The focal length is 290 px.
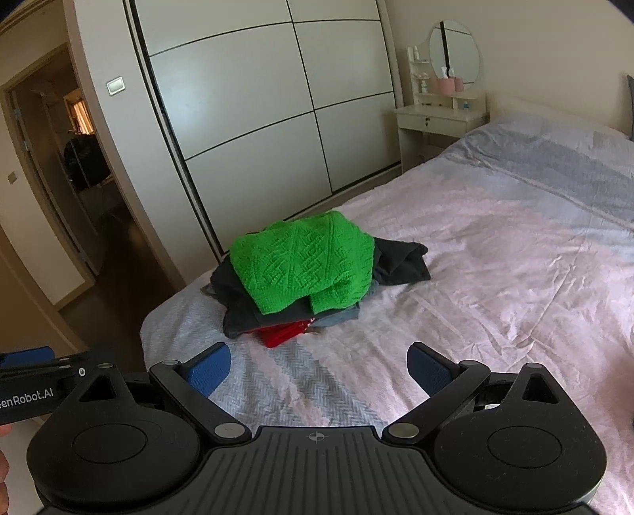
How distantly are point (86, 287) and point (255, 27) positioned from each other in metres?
2.75

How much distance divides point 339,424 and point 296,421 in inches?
2.58

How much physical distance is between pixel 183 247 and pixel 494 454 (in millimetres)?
1841

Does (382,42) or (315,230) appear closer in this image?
(315,230)

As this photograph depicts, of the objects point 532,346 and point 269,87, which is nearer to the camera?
point 532,346

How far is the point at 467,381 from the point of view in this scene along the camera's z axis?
0.08m

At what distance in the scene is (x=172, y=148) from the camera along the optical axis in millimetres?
1371

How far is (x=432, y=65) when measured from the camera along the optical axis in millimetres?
1547

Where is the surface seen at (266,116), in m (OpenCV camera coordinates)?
(-0.303, -0.948, 1.574)

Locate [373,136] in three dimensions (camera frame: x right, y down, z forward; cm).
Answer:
(42.7, -106.1, 207.0)

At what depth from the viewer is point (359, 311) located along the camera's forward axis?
2.020 ft

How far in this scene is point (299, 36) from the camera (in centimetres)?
141.2

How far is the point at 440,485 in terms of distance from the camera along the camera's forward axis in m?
0.04

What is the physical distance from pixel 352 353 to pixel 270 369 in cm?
15.2

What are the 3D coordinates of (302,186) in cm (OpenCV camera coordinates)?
(-10.7, -60.6, 196.1)

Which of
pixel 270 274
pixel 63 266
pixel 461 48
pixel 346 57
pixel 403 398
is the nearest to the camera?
pixel 403 398

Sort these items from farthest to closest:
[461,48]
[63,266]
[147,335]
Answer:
[63,266]
[461,48]
[147,335]

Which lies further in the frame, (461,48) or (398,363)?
(461,48)

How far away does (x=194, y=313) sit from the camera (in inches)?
27.39

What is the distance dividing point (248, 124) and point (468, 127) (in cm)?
132.2

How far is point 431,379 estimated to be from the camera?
10.6 centimetres

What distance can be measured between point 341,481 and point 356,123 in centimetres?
223.4

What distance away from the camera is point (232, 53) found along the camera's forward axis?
1267 millimetres
